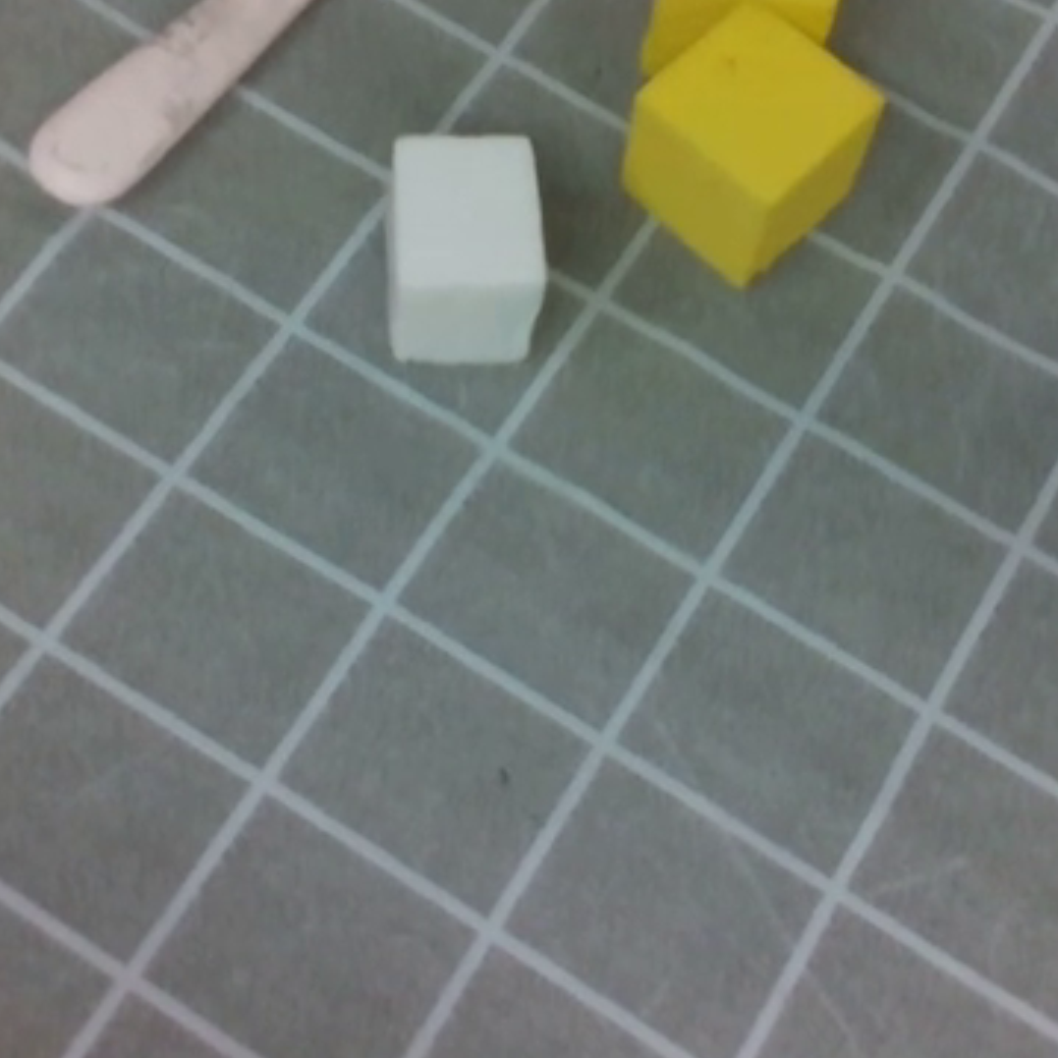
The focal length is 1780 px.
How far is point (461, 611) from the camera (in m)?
0.343
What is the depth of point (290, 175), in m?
0.377
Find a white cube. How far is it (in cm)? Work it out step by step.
Position in the image: (464, 243)
Edge pixels: (467, 137), (467, 363)
Span in the image = 363 − 137 = 226 px
Real span ≈ 4.6 cm
Distance from the camera = focal length × real span ÷ span in the image = 1780 × 4.6 ÷ 226 = 36.2 cm
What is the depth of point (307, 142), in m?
0.381
